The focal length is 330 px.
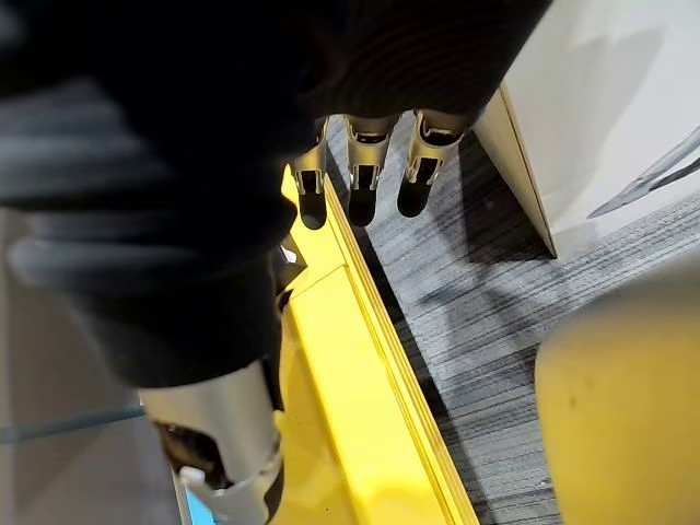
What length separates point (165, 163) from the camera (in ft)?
0.138

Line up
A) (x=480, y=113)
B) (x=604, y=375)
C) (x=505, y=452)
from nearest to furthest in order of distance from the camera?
(x=480, y=113), (x=604, y=375), (x=505, y=452)

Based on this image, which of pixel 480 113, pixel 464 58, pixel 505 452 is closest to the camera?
pixel 464 58

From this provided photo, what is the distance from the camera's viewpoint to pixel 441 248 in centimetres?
59.5

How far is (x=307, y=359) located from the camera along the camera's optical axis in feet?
1.648

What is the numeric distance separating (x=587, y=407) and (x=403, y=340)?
1.699ft

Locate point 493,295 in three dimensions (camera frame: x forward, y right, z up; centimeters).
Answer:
(54.3, 25.2, -3.7)

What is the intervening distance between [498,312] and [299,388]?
0.343 meters

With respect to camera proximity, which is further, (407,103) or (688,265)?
(688,265)

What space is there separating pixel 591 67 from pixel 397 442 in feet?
1.354

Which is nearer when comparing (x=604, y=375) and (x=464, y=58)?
(x=464, y=58)

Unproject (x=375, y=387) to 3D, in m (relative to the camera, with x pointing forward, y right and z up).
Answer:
(0.436, 0.045, -0.152)

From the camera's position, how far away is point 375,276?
26.32 inches

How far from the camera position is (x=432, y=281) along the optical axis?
602 millimetres

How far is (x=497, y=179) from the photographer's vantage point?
0.545m

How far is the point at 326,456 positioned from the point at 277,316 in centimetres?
46.9

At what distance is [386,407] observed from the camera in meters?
0.426

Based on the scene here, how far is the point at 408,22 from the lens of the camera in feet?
0.174

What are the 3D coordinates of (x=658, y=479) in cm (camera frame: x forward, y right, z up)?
(9.6, 9.6, -6.3)

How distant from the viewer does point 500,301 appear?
53.8cm

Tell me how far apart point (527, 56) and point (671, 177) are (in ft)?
0.869

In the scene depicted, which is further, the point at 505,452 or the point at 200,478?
the point at 505,452

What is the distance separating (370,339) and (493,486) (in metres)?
0.347
